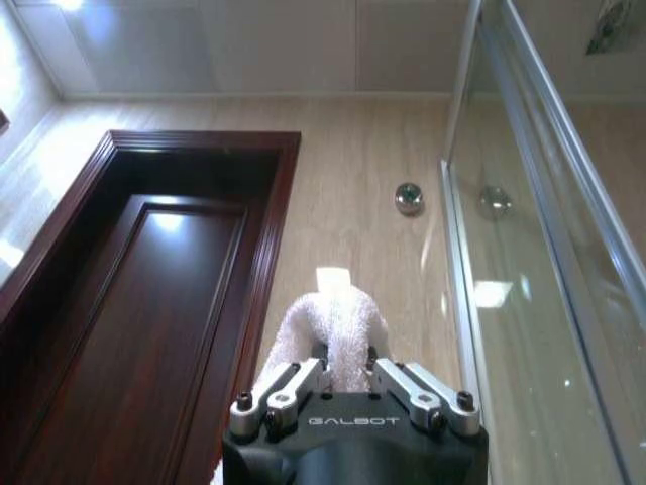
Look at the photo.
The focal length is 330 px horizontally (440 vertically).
**If you stretched a string from the point at (82, 371) straight to the point at (423, 217), how long would it be? I need it in meters.**
1.089 m

**From where the camera stands, is the point at (18, 32) or the point at (329, 171) closer?**
the point at (329, 171)

**how about the point at (441, 258), is it farther than 0.55 m from the camera
Write 1 for yes and 0 for no.**
1

**Distance from camera to the point at (461, 23): does it exceed 0.69 m? Write 1 for yes and 0 for no.**
1

**Which of the point at (423, 217) and the point at (544, 166) is at the front, depth-wise?**
the point at (544, 166)

